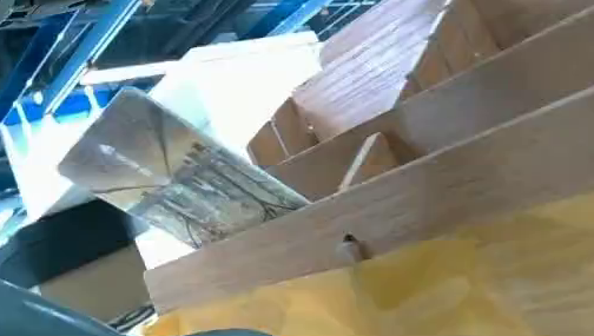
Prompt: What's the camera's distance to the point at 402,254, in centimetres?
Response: 10.0 centimetres

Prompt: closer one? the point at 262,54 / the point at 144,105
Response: The point at 144,105

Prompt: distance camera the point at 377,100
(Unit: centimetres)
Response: 22.9 centimetres

